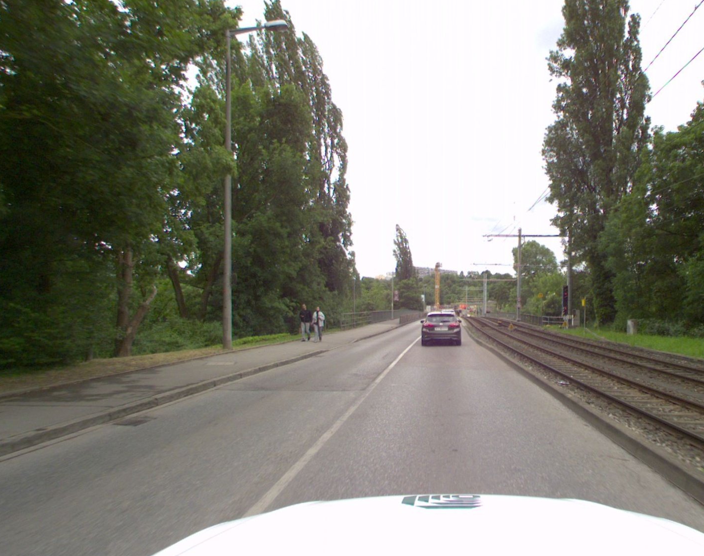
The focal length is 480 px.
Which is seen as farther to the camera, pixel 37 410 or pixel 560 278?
pixel 560 278

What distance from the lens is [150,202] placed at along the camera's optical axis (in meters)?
9.98

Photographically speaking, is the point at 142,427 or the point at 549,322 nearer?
the point at 142,427

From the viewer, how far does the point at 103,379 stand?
1093 cm

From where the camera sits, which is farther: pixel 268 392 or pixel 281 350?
pixel 281 350

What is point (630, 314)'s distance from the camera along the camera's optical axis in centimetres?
3048

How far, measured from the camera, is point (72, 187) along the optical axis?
908 centimetres

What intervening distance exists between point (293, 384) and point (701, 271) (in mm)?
22037

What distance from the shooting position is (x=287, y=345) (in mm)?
20398

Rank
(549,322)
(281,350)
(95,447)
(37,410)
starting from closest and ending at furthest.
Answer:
1. (95,447)
2. (37,410)
3. (281,350)
4. (549,322)

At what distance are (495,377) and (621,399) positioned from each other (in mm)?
2735

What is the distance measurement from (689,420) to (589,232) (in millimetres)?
30335

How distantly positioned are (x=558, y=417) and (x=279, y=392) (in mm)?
5423

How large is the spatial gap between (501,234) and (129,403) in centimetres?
3650

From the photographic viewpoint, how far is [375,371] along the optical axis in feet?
40.8

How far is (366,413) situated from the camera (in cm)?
734

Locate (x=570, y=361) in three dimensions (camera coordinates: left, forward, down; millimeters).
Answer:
(-7862, 16035, 2948)

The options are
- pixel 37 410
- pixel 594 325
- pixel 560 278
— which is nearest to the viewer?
pixel 37 410

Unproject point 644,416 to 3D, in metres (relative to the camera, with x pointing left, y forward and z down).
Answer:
(-4.97, 7.34, 2.32)

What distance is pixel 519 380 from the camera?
32.0 feet

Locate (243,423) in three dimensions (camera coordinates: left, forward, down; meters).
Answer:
(1.47, 7.09, 2.06)

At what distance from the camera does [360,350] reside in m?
18.8

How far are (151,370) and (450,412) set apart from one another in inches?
318
